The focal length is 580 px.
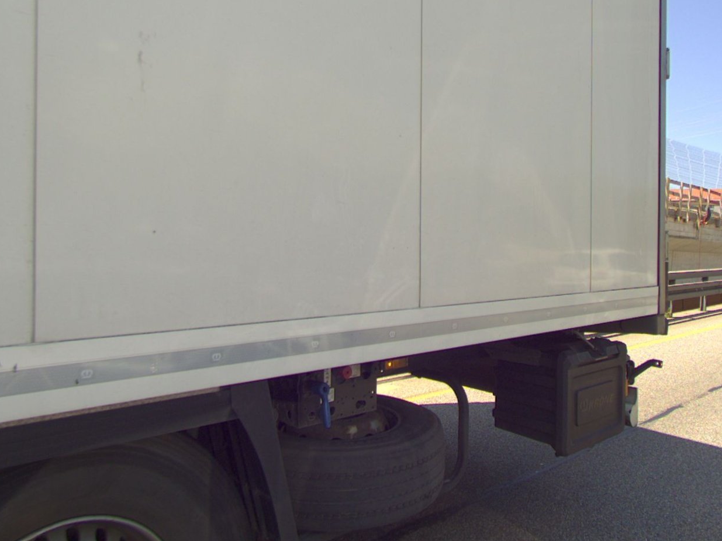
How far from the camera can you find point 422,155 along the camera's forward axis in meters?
1.77

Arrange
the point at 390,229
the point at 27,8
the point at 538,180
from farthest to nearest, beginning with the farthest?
the point at 538,180 → the point at 390,229 → the point at 27,8

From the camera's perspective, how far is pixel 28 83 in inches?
45.9

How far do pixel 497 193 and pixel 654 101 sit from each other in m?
1.53

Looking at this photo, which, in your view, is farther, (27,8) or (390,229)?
(390,229)

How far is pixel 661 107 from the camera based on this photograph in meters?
3.30

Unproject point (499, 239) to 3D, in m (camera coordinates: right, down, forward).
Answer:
(0.54, -0.12, 2.25)

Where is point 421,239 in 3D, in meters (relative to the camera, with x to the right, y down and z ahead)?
(0.19, -0.09, 1.79)

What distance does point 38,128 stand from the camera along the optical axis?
1.20 meters

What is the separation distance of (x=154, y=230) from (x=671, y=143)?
3.04 meters

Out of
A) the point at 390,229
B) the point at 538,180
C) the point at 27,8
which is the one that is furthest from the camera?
the point at 538,180

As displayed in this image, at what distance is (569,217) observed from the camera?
8.88 feet

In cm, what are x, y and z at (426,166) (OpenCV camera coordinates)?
(21, -31, 180)

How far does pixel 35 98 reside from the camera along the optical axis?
45.8 inches

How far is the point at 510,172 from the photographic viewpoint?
7.86ft

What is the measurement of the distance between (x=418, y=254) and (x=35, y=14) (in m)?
1.34

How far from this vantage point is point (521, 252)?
2.47 m

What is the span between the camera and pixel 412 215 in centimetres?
177

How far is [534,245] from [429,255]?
65 cm

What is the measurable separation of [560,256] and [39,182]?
2.14 metres

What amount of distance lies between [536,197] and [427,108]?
37.5 inches

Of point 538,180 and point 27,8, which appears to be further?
point 538,180
